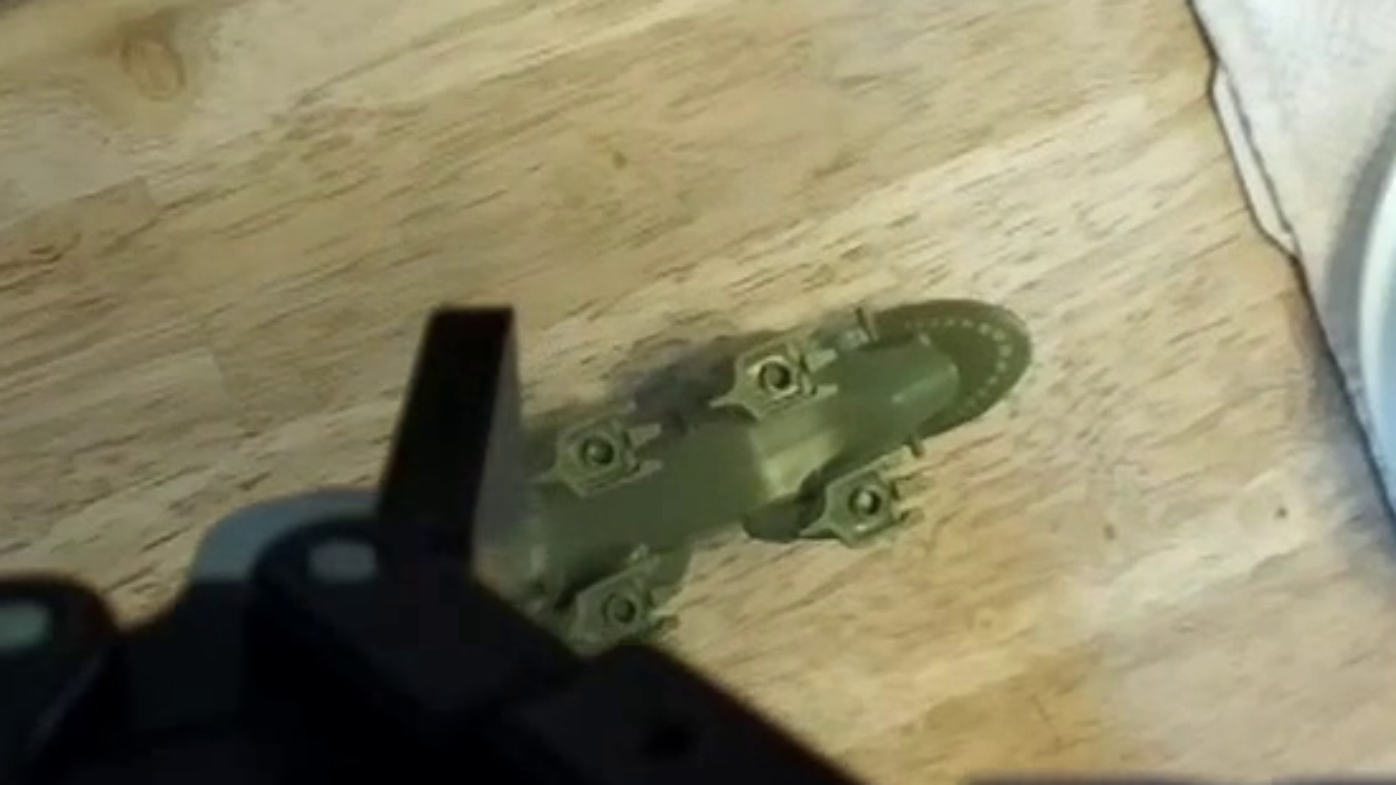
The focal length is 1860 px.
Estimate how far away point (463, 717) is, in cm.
9.4
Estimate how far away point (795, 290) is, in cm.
44.0
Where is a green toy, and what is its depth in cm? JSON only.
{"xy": [770, 450], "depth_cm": 38.3}
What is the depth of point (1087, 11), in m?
0.448
